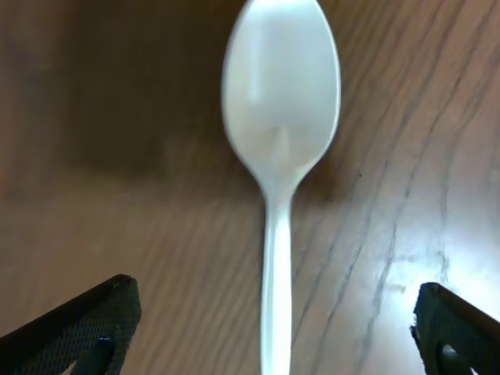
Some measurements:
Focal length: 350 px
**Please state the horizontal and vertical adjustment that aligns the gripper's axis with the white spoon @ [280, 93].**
You'd move 0.1 in to the right and 1.9 in up.

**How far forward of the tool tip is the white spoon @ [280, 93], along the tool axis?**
Still 1.8 in.

